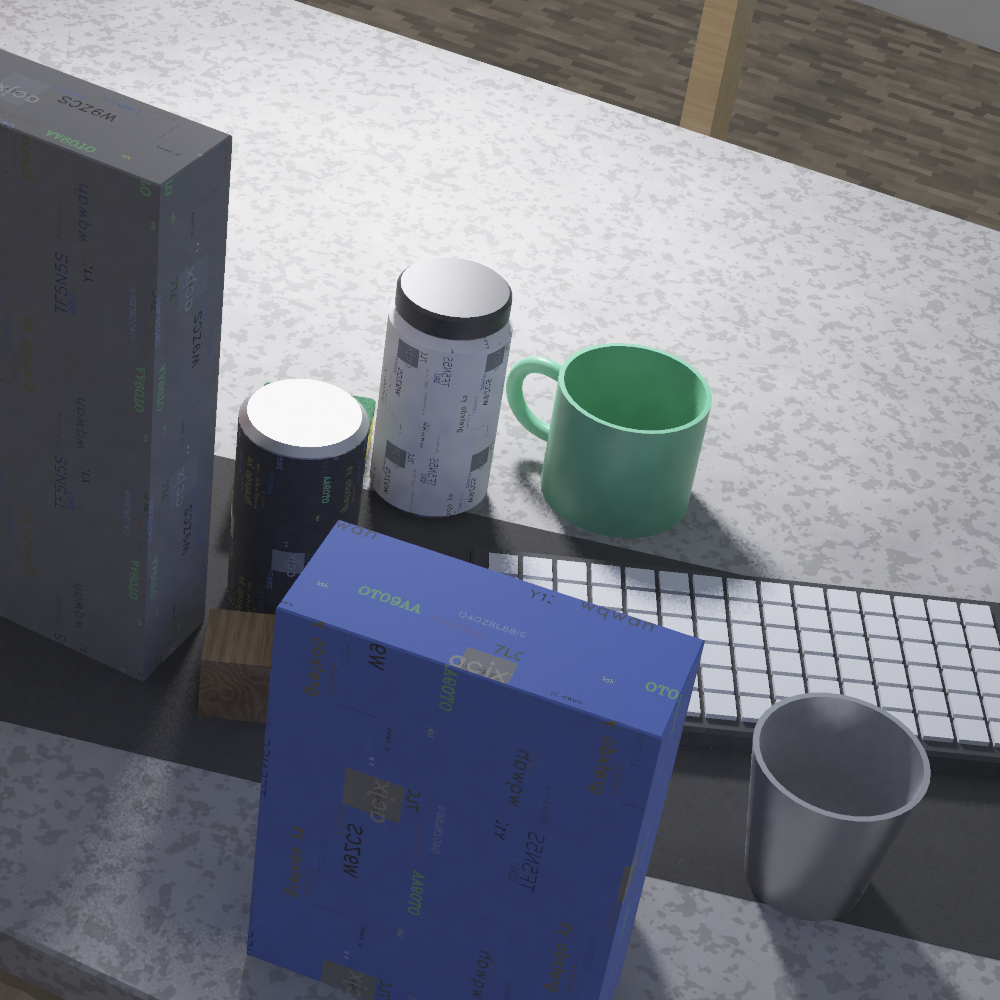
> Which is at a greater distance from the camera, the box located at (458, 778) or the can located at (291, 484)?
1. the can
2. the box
1. the can
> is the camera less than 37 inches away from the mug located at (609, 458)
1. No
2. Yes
1. No
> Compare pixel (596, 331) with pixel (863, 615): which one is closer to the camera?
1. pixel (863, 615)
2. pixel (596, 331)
1. pixel (863, 615)
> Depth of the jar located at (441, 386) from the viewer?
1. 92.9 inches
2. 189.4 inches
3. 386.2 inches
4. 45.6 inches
4. 45.6 inches
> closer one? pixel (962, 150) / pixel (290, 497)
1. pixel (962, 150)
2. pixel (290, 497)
2. pixel (290, 497)
